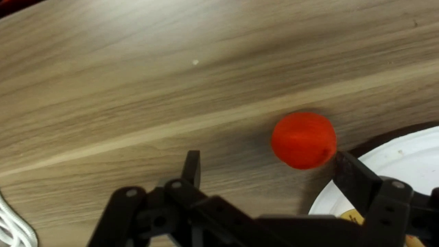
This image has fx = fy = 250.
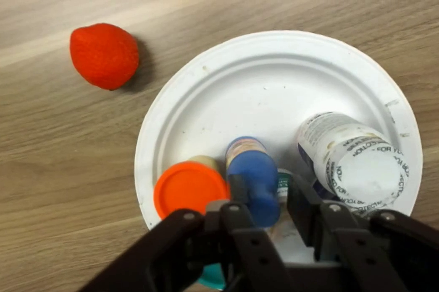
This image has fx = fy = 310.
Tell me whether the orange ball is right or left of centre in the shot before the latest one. right
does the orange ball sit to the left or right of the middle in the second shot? left
